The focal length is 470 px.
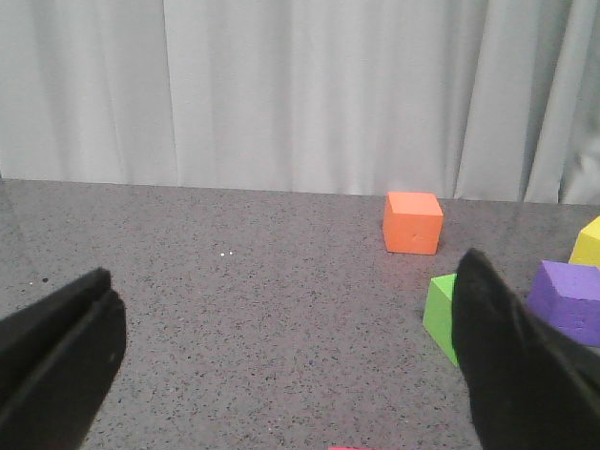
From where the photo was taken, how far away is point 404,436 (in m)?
0.393

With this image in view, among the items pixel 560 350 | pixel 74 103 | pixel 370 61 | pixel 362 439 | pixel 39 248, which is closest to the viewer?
pixel 560 350

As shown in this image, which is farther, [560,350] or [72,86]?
[72,86]

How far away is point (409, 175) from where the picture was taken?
740 millimetres

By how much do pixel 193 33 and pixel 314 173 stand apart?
0.893 feet

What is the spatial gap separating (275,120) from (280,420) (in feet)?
1.452

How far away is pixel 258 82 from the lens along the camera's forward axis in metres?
0.675

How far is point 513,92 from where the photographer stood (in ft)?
2.130

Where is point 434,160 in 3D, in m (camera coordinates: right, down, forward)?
(0.209, -0.100, 0.725)

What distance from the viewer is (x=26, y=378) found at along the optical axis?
0.229ft

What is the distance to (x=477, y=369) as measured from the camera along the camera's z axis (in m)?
0.095

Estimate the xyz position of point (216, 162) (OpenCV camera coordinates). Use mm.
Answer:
(-133, -99, 738)

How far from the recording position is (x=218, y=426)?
0.396 m

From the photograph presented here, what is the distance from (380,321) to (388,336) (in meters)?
0.022

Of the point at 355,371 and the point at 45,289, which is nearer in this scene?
the point at 355,371

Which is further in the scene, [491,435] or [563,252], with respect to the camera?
[563,252]

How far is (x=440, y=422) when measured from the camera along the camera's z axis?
1.329 ft

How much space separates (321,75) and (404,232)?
0.258 meters

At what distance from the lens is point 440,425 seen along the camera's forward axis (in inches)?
15.84

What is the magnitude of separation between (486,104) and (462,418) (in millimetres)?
434

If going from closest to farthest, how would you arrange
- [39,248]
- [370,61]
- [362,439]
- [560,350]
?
[560,350] → [362,439] → [39,248] → [370,61]

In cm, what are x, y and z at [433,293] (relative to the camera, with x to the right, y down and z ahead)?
(13.3, 6.8, 47.2)

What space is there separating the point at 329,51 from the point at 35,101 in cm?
44.5
